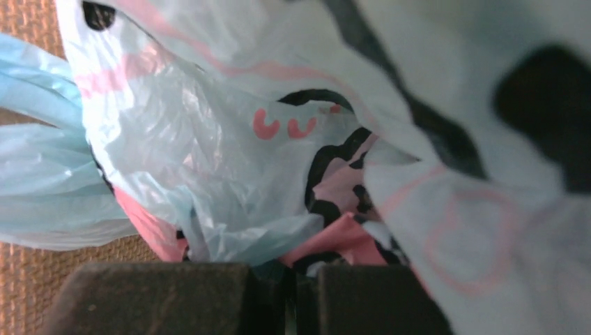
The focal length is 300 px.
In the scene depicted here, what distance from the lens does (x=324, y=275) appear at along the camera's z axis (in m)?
0.041

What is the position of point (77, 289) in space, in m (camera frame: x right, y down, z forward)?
(-0.023, 0.013, 0.032)

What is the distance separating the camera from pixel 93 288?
3.2cm

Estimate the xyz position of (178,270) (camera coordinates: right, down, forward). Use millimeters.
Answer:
(-13, 11, 33)

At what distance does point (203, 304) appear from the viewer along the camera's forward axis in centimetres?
3.1

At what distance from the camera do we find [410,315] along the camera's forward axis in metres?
0.030

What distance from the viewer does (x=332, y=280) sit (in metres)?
0.039

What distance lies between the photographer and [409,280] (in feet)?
0.106

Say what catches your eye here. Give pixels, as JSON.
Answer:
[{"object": "grocery bag", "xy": [209, 139]}]

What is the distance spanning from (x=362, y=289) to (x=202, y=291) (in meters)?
0.017

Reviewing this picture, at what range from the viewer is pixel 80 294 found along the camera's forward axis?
3.2cm

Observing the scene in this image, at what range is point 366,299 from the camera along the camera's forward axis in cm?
3.1
